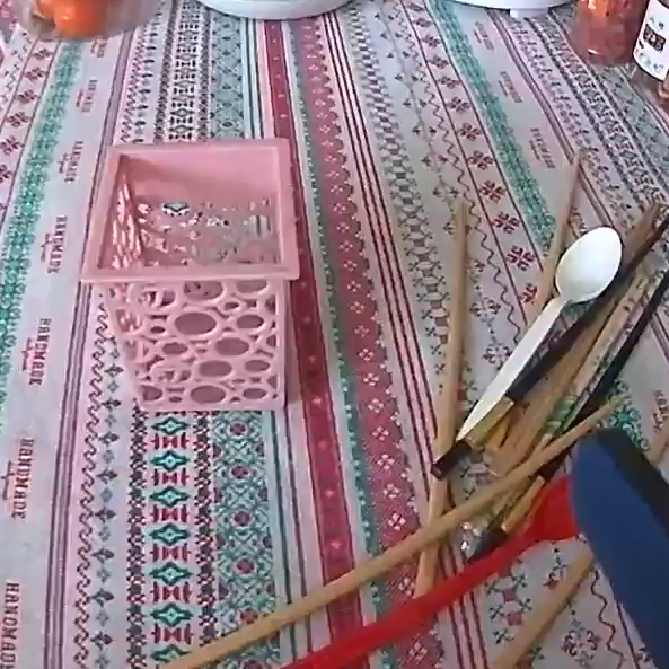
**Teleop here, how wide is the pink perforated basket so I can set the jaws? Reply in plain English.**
A grasp on the pink perforated basket requires a jaw opening of about 7.7 centimeters.

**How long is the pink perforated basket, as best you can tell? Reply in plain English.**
The real-world length of the pink perforated basket comes to approximately 11.8 centimeters.

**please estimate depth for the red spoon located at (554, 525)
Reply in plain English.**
Looking through the camera, the red spoon located at (554, 525) is about 26.4 centimeters away.

